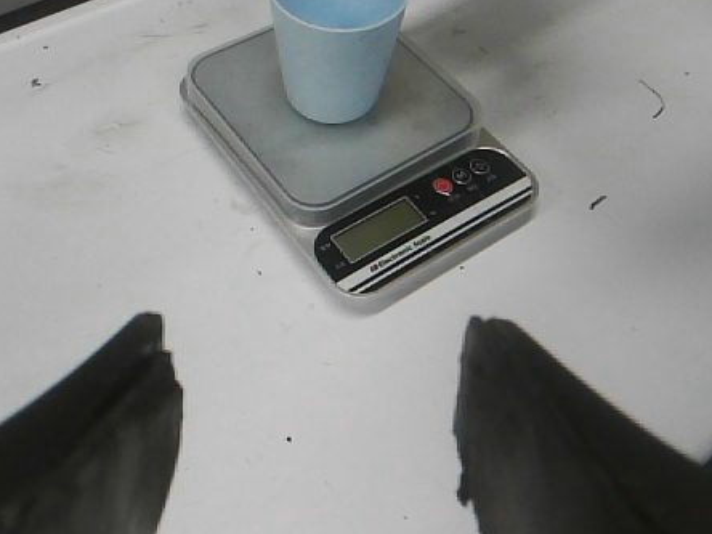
the point at [560, 164] depth estimate: 51 cm.
camera range to the point at [53, 505]: 8 cm.
the point at [263, 228] camera range: 46 cm.
the point at [21, 249] observed depth: 44 cm.
measured depth of the point at [501, 286]: 45 cm.
the point at [257, 299] depth: 44 cm.
3D distance between the point at [263, 228] and the point at [501, 286]: 14 cm.
